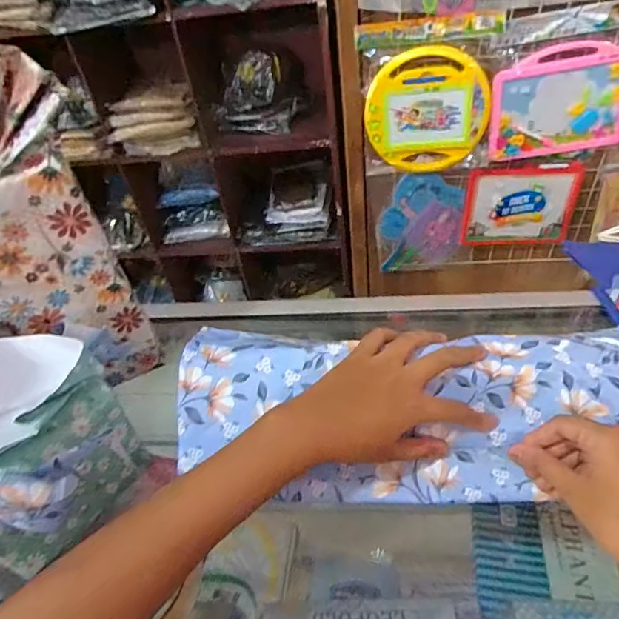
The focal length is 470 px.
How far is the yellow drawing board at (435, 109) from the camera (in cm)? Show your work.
Edges: (363, 106), (491, 107)
Actual size ≈ 30.4 cm
Apparent size = √((491 - 363)² + (107 - 106)²) = 128 px
Depth = focal length × actual size / apparent size = 470 × 30.4 / 128 = 111.6 cm
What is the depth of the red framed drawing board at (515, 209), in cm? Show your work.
Edges: (464, 205), (575, 202)
Actual size ≈ 30.2 cm
Apparent size = √((575 - 464)² + (205 - 202)²) = 111 px
Depth = focal length × actual size / apparent size = 470 × 30.2 / 111 = 127.9 cm
